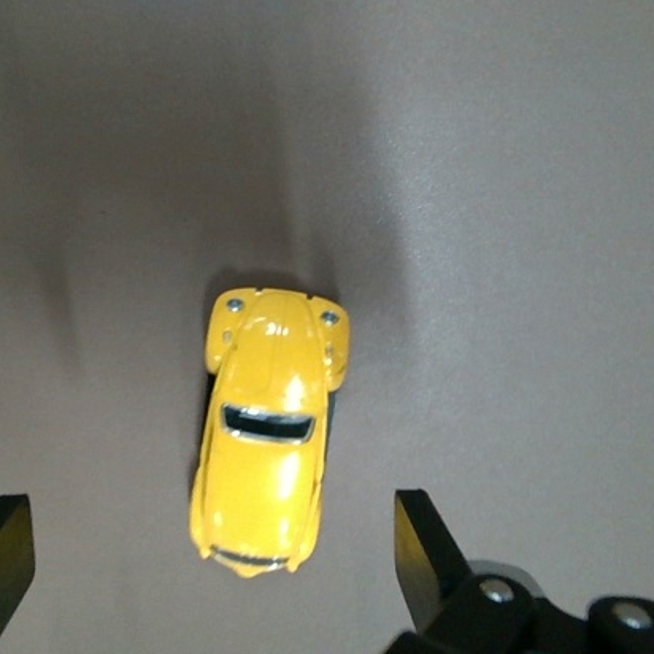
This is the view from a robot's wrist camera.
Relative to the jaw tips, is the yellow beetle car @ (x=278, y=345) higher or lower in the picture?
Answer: higher
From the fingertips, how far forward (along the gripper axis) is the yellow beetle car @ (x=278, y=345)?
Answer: 24 millimeters
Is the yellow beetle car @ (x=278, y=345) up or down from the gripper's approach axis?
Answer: up
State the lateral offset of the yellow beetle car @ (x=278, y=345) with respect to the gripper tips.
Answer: right 18 millimeters
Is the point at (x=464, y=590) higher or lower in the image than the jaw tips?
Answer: lower
